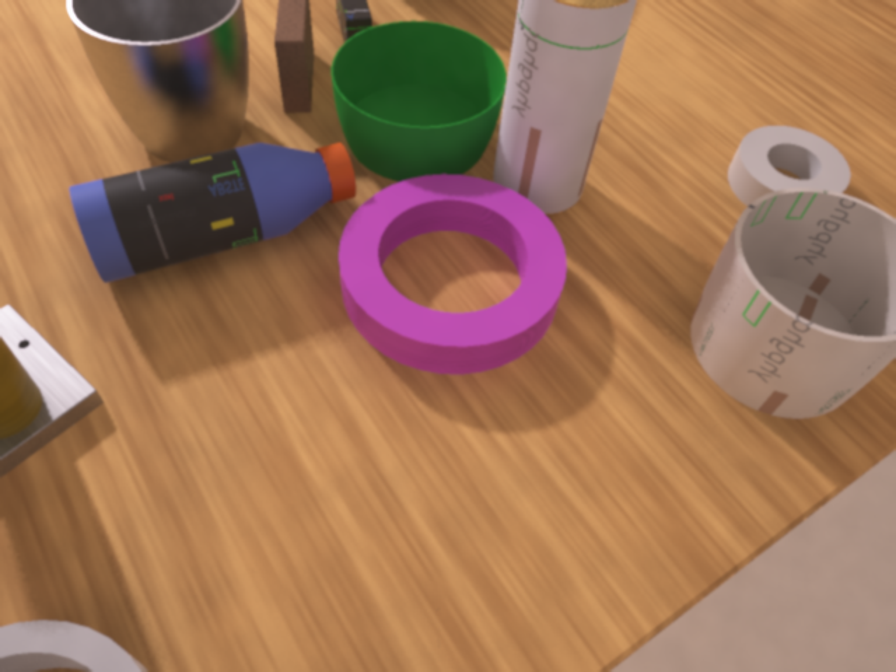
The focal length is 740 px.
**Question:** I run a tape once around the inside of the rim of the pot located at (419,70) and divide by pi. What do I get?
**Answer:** 9.8 centimetres.

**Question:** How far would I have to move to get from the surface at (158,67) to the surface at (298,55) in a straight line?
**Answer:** 9.2 centimetres.

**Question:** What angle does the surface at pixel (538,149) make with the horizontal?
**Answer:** 90 deg.

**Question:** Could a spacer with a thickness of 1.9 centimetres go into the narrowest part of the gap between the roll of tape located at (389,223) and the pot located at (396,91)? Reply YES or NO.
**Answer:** NO.

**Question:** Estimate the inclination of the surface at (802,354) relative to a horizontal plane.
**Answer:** 89 deg.

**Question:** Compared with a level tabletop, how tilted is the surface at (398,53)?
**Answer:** 83 deg.

